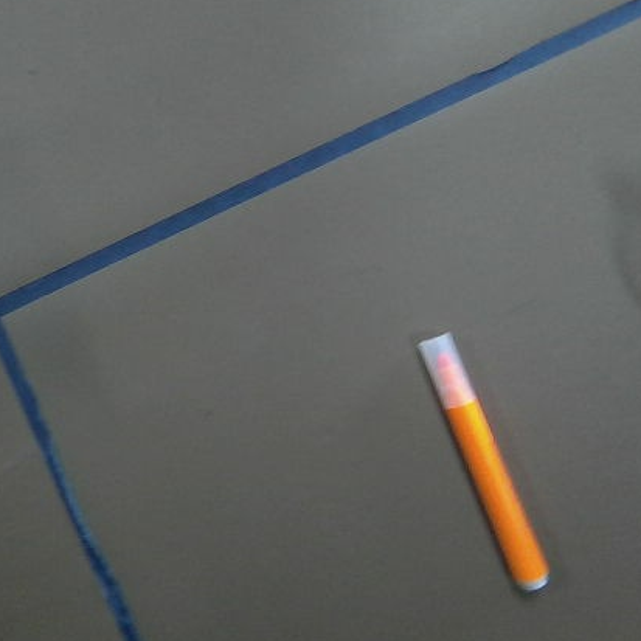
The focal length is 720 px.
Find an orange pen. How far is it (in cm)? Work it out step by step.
Position in the image: (469, 424)
Opposite edges: (433, 338), (537, 589)
Size in the image = √((537 - 433)² + (589 - 338)²) = 272 px
Physical size ≈ 13.4 cm
Depth = focal length · physical size / size in the image = 720 · 13.4 / 272 = 35.5 cm
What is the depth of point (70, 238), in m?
0.394
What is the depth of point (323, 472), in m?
0.377
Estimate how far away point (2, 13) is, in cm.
40.2
